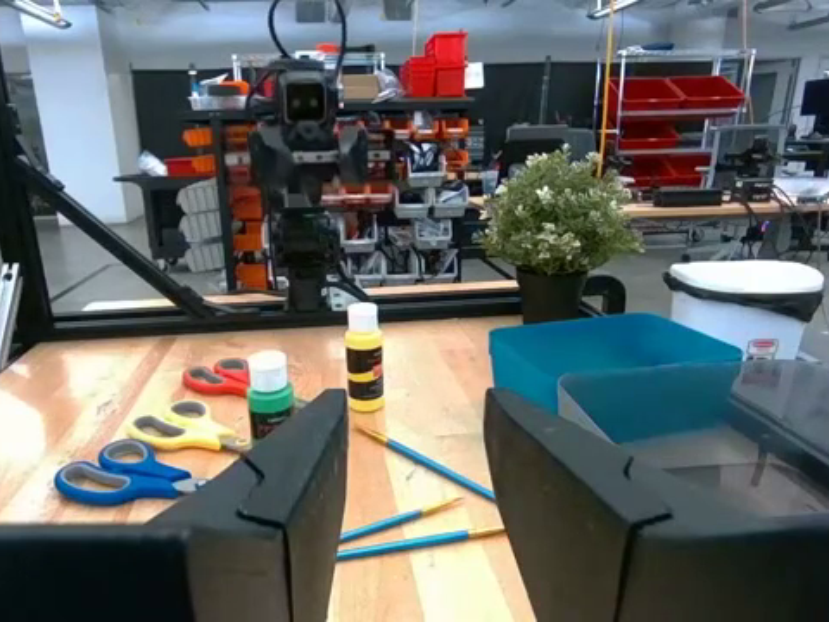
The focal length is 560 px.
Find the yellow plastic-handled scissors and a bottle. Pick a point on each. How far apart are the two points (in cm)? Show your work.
Yellow plastic-handled scissors: at (187, 429), depth ≈ 48.8 cm
Bottle: at (363, 339), depth ≈ 50.6 cm
Difference in the image plane ≈ 17.2 cm
Depth difference = 50.6 - 48.8 = 1.8 cm
Straight-line distance = √(difference in the image plane² + depth difference²) = √(17.2² + 1.8²) = 17.3 cm
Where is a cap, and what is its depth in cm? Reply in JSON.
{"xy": [266, 361], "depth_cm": 39.3}
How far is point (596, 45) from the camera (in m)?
4.546
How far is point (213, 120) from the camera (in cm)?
246.9
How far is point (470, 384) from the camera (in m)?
0.574
